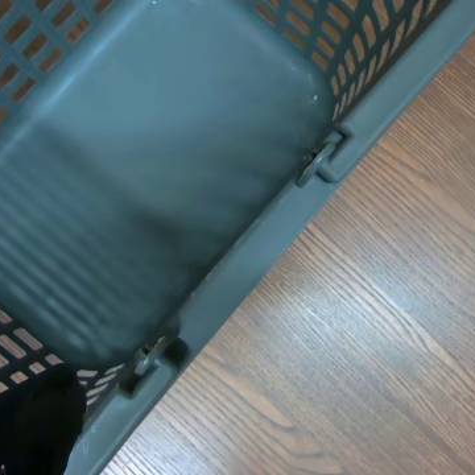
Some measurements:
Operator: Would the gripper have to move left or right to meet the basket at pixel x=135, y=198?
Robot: left
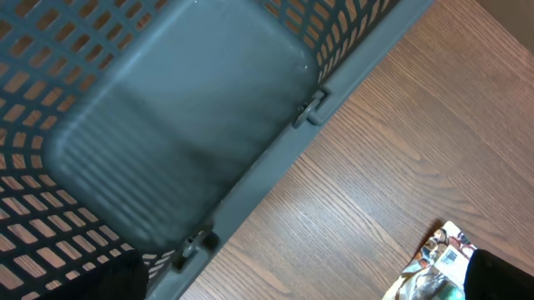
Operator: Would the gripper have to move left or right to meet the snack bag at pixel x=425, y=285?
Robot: right
